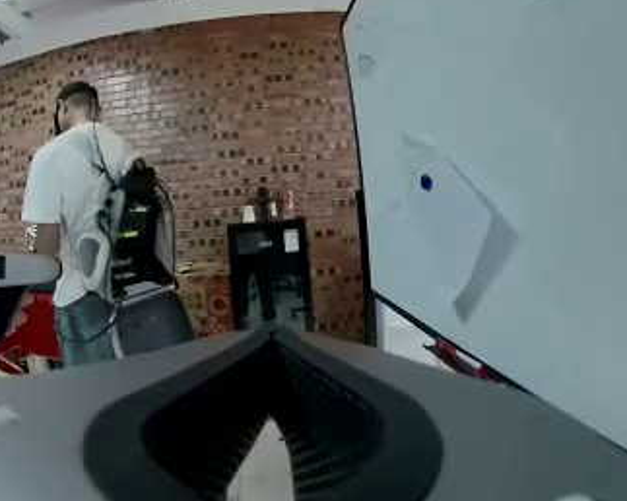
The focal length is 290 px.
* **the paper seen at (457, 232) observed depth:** 0.49m
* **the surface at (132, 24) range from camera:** 1.26m
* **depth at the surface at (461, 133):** 0.42m
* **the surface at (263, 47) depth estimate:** 1.44m
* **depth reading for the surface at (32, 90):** 1.20m
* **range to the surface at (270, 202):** 1.57m
